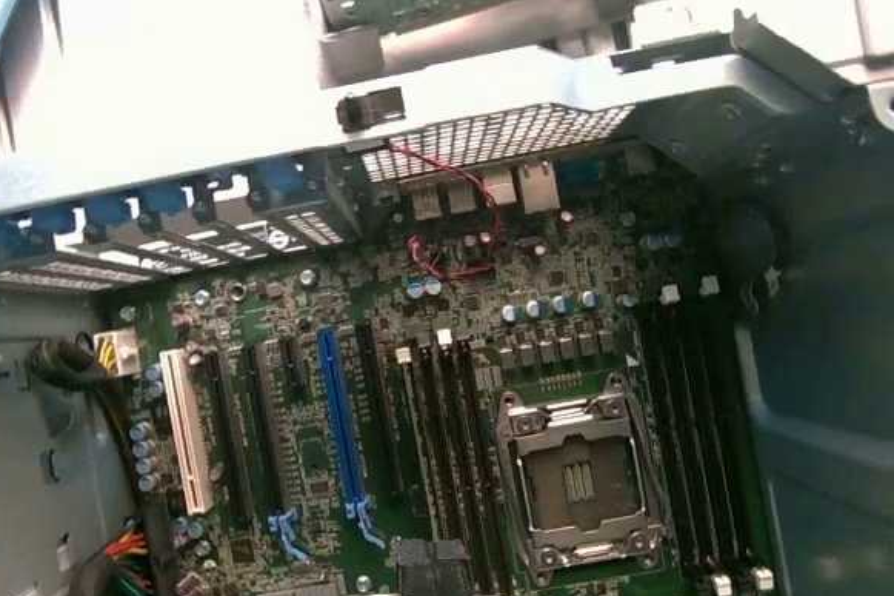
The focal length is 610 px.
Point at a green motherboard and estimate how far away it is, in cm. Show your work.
Pixel: (356, 381)
Edge pixels: (167, 506), (742, 407)
Apparent size = √((742 − 167)² + (506 − 407)²) = 583 px
Physical size ≈ 30.8 cm
Depth = focal length × physical size ÷ apparent size = 610 × 30.8 ÷ 583 = 32.2 cm
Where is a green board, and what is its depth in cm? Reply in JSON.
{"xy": [591, 248], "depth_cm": 31.8}
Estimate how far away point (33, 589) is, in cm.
24.6
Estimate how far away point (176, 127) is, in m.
0.174
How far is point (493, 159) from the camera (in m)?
0.286
